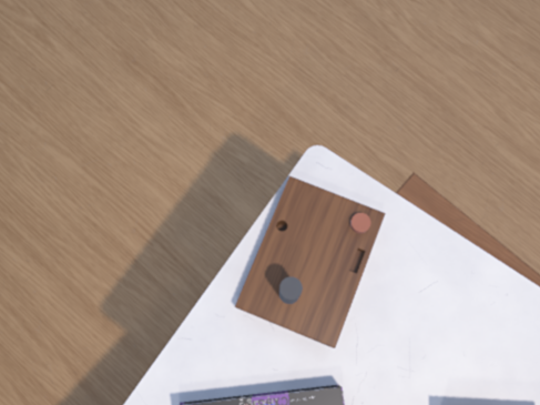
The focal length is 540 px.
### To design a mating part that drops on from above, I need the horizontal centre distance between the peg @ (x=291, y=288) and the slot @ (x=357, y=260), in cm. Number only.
6.6

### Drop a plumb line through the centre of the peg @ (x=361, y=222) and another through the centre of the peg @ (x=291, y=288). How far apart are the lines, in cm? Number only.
8.7

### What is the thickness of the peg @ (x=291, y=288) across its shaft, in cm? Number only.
1.7

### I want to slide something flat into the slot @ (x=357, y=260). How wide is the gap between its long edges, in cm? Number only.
0.7

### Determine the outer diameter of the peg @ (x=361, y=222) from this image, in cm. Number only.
1.7

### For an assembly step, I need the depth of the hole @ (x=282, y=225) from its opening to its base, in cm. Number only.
1.8

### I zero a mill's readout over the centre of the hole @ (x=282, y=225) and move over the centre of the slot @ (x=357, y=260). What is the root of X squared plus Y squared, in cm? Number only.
7.2

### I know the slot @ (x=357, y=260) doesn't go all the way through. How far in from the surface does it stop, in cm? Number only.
1.0

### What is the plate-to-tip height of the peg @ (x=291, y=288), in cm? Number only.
5.2

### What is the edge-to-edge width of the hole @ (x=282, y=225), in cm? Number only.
1.0

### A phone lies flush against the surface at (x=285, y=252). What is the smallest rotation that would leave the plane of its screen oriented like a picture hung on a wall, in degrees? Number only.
90

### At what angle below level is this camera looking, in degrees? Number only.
75

